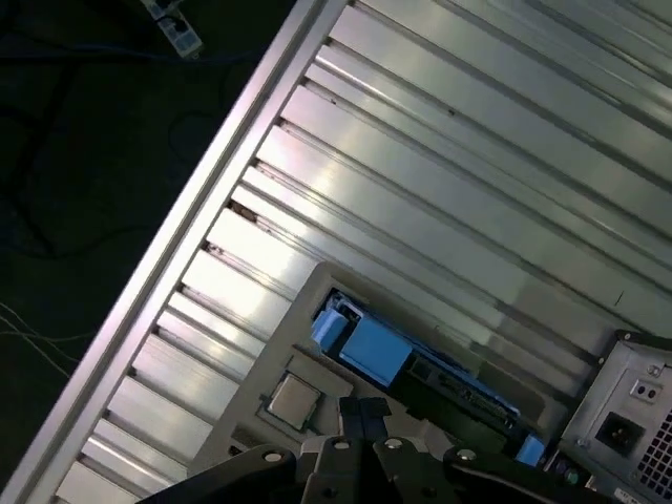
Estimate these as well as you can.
- Work out how far the disk @ (x=373, y=352) is from the camera's viewpoint.
[a] 366 millimetres [b] 183 millimetres
- b
- Let me know the depth of the spot at (x=428, y=277).
[a] 217 millimetres [b] 346 millimetres [c] 552 millimetres [d] 881 millimetres
- b
- In the actual world, the spot at (x=373, y=403) is how far from the disk @ (x=373, y=352)?
[a] 25 millimetres [b] 2 millimetres [c] 5 millimetres [d] 11 millimetres
- a
- Pick the farther one: the spot at (x=373, y=403) or the spot at (x=652, y=315).
[a] the spot at (x=652, y=315) [b] the spot at (x=373, y=403)
- a
- Give me the depth of the spot at (x=225, y=257).
[a] 348 millimetres [b] 608 millimetres
- a
- What's the z-distance of the spot at (x=393, y=233) from the camera?
[a] 348 millimetres [b] 750 millimetres [c] 1619 millimetres
- a
